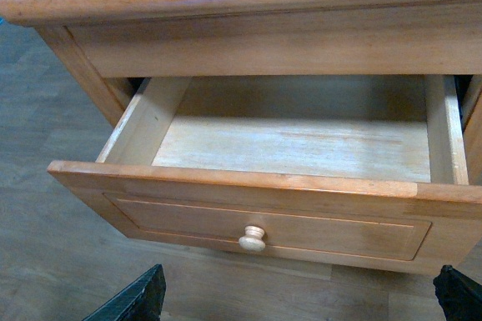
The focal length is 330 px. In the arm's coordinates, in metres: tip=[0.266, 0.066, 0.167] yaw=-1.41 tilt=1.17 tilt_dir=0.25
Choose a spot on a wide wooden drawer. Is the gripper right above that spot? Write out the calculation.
Wide wooden drawer: at (275, 224)
Going straight down, the gripper lands: below the image
Gap right in the image ≈ -0.031 m
Gap up in the image ≈ 0.115 m
Image right, in the arm's axes = (cos(yaw), sin(yaw)) = (cos(-1.41), sin(-1.41)) = (0.160, -0.987)
Image up, in the arm's axes = (-sin(yaw), cos(yaw)) = (0.987, 0.160)
Move = gap right × image right + gap up × image up = -0.031 × (0.160, -0.987) + 0.115 × (0.987, 0.160) = (0.109, 0.049) m
Target = tip + move = (0.266, 0.066) + (0.109, 0.049) = (0.375, 0.115) m
Distance to move = √(0.109² + 0.049²) = 0.120 m
Lined up (within 0.02 m)? 0.120 ≥ 0.02, so no
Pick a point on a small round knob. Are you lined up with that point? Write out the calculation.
Small round knob: at (252, 238)
Going straight down, the gripper lands: below the image
Gap right in the image ≈ -0.053 m
Gap up in the image ≈ 0.106 m
Image right, in the arm's axes = (cos(yaw), sin(yaw)) = (cos(-1.41), sin(-1.41)) = (0.160, -0.987)
Image up, in the arm's axes = (-sin(yaw), cos(yaw)) = (0.987, 0.160)
Move = gap right × image right + gap up × image up = -0.053 × (0.160, -0.987) + 0.106 × (0.987, 0.160) = (0.096, 0.069) m
Target = tip + move = (0.266, 0.066) + (0.096, 0.069) = (0.362, 0.135) m
Distance to move = √(0.096² + 0.069²) = 0.118 m
Lined up (within 0.02 m)? 0.118 ≥ 0.02, so no
